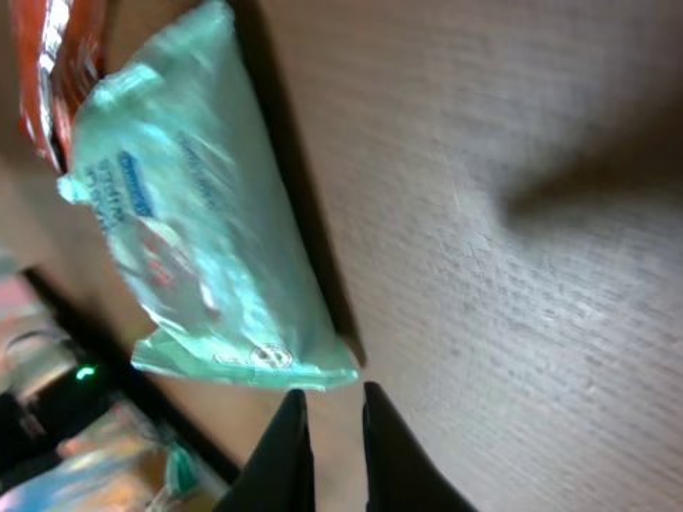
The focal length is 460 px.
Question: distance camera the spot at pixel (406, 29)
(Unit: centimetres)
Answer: about 9.1 centimetres

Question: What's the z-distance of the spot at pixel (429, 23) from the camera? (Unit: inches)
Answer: about 3.5 inches

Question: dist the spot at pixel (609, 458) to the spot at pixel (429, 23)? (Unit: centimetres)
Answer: about 11.1 centimetres

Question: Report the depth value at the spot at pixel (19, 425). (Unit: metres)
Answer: about 0.423 metres

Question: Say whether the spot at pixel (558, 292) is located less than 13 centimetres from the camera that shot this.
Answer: yes

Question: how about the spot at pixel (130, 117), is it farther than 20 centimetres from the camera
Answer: no

